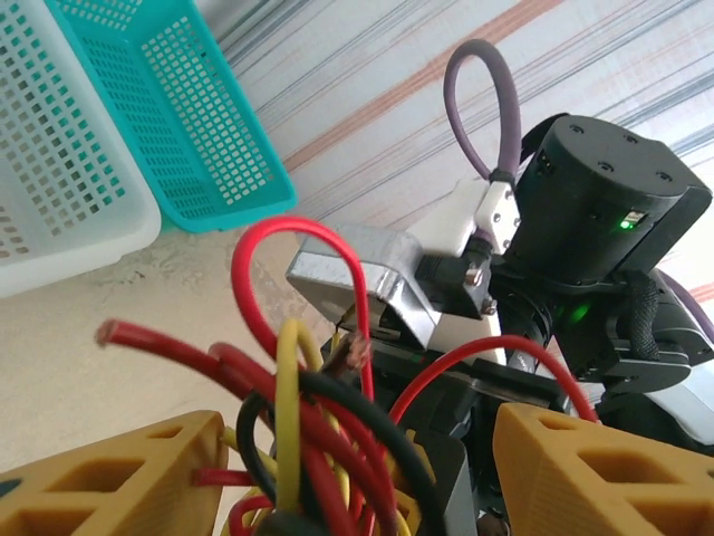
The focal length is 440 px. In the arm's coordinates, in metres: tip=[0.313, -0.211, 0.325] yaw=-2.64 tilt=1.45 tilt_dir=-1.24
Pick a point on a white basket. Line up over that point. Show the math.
White basket: at (78, 206)
Where the gripper would land: left of the image
Gap right in the image ≈ -0.054 m (as if seen from straight overhead; perspective puts the point's pixel right of the landing spot)
Gap up in the image ≈ 0.263 m
Image right, in the arm's axes = (cos(yaw), sin(yaw)) = (cos(-2.64), sin(-2.64)) = (-0.877, -0.481)
Image up, in the arm's axes = (-sin(yaw), cos(yaw)) = (0.481, -0.877)
Move = gap right × image right + gap up × image up = -0.054 × (-0.877, -0.481) + 0.263 × (0.481, -0.877) = (0.174, -0.205) m
Goal = tip + move = (0.313, -0.211) + (0.174, -0.205) = (0.487, -0.416) m
Length of the move = √(0.174² + (-0.205)²) = 0.269 m
Lined up before moving (within 0.02 m)? 0.269 ≥ 0.02, so no
